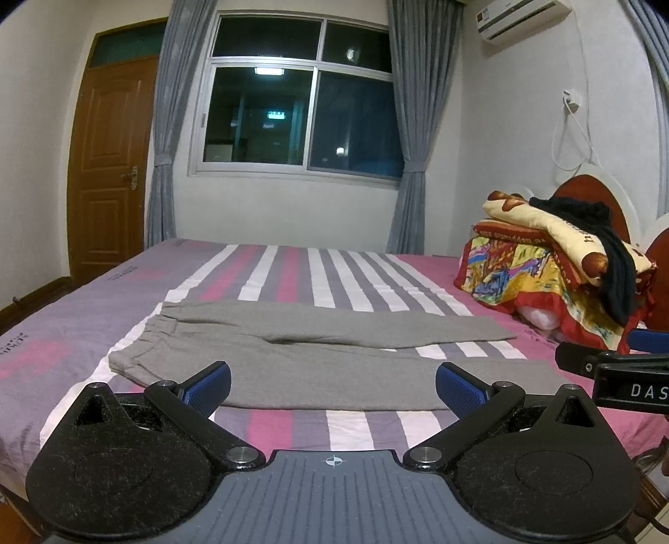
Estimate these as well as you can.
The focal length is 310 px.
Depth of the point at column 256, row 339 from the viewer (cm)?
57.5
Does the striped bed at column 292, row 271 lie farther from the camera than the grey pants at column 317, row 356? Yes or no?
yes
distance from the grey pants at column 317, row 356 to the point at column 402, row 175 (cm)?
197.3
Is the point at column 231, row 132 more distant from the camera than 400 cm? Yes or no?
no
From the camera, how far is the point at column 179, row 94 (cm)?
160.3
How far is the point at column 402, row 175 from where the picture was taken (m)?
2.166
